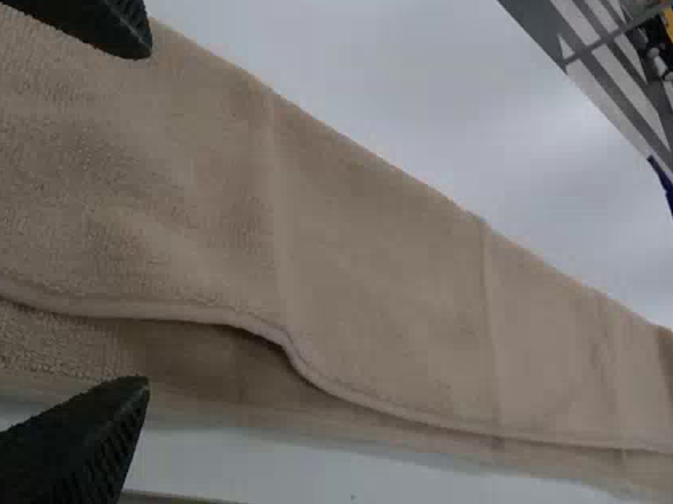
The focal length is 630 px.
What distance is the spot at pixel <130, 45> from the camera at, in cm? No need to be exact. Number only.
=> 18
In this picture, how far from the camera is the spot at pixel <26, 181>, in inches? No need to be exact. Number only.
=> 9
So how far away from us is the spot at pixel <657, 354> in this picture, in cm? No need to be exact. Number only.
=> 63
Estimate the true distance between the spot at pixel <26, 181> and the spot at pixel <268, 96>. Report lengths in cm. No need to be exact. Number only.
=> 14
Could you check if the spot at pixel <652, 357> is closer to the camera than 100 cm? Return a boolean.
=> True
